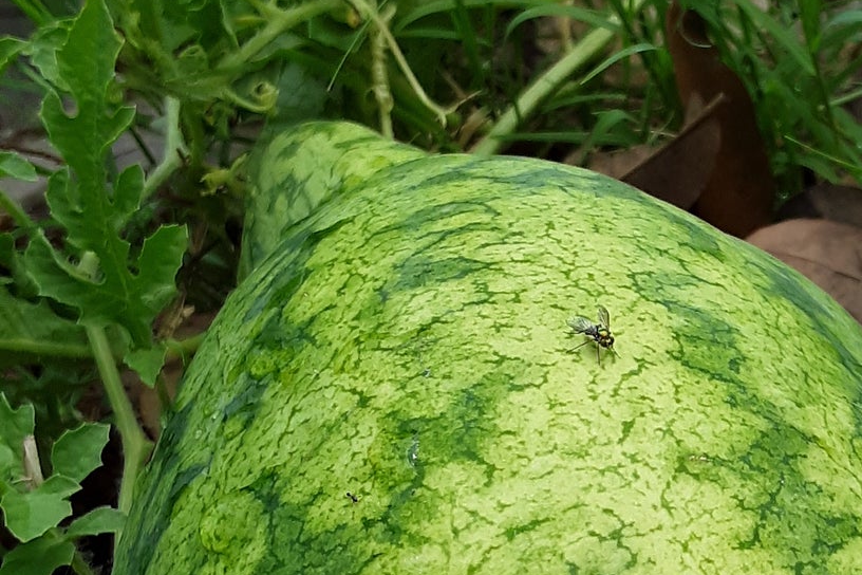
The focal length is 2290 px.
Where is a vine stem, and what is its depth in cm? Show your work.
Pixel: (118, 413)
Edge pixels: (98, 326), (131, 507)
Span in the image = sqrt((131 - 98)^2 + (507 - 326)^2) = 184 px
True span ≈ 4.8 cm
Distance = focal length * true span / span in the image = 2290 * 4.8 / 184 = 59.7 cm
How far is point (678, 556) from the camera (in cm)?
43.7
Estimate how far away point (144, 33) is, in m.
0.60
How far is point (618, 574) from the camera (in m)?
0.43
